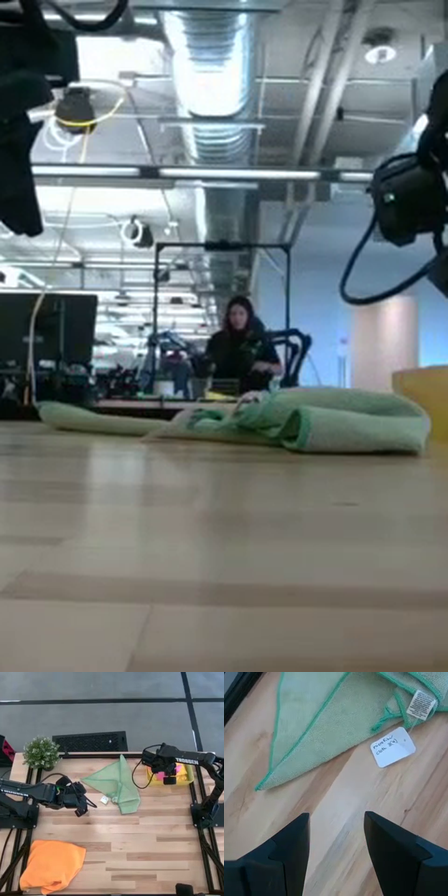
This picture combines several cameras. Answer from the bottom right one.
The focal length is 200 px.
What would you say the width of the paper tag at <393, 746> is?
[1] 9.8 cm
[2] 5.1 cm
2

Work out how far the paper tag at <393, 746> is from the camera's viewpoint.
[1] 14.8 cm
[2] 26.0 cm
2

